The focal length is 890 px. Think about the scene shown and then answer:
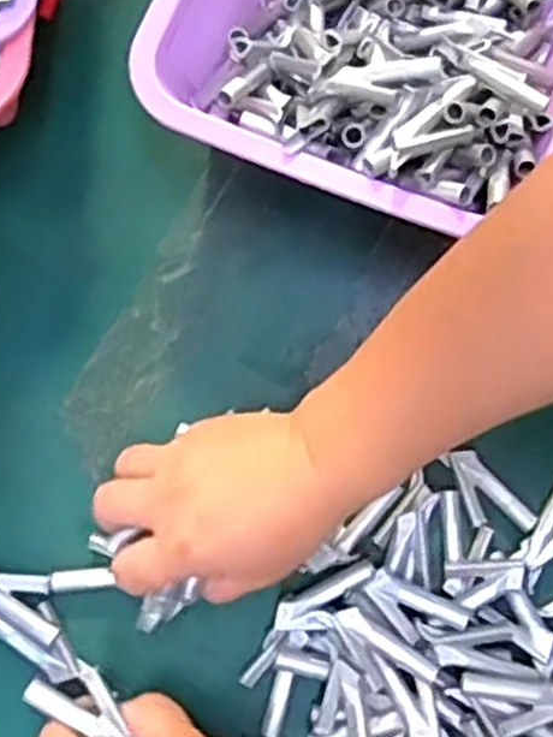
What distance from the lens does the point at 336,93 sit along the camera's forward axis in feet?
1.377

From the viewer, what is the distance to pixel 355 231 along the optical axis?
0.486 m

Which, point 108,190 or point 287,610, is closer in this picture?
point 287,610

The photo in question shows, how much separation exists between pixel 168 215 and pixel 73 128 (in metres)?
0.077

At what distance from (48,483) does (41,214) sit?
0.149 m

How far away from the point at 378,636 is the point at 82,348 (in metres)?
0.217

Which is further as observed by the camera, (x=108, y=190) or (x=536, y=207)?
(x=108, y=190)

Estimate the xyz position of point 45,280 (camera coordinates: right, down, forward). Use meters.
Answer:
(-0.128, -0.051, 0.510)

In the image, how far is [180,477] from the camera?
1.367 ft

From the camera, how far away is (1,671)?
480 mm

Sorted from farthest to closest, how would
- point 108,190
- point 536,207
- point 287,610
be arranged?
point 108,190 > point 287,610 > point 536,207

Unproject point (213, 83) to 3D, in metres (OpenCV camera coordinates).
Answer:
(-0.033, -0.153, 0.466)

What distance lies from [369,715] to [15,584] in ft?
0.608

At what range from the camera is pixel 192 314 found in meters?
0.491

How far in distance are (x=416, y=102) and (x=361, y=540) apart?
221 mm

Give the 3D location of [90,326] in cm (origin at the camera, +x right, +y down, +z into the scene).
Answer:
(-10.1, -2.5, 50.4)

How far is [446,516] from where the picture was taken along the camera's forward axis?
1.522ft

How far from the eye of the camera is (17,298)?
510 millimetres

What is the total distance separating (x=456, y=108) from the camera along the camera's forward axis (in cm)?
40.8

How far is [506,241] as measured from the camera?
12.39 inches

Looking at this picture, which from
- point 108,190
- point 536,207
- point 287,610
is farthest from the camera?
point 108,190

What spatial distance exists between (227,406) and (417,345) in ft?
0.524
